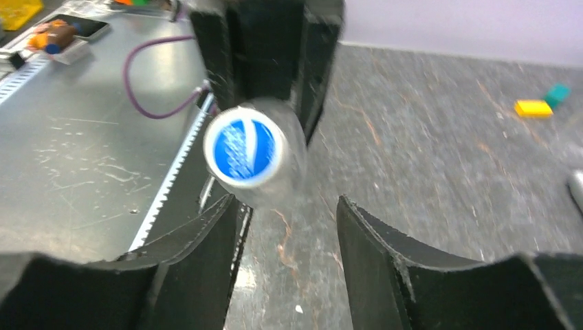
Query: Give the depth of the point at [303, 133] relative to the camera. Give it in centimetres. Digits only.
Result: 19.9
Query: Give the depth of the point at [259, 253] relative to the camera. Give it in centimetres. Digits only.
Result: 35.3
Query: Give the depth of the point at [338, 260] relative to the camera. Give it in centimetres. Digits only.
Result: 35.0
Query: Give the depth of the point at [519, 136] relative to the camera. Give it in centimetres. Digits only.
Result: 48.4
Query: Give the depth of the point at [35, 156] relative to the camera. Give it in centimetres. Digits only.
Result: 43.3
Query: Give the depth of the point at [253, 238] relative to the camera. Give it in centimetres. Digits only.
Result: 36.5
Query: What is the depth value of the point at [301, 287] in centimetres? Digits only.
Result: 33.0
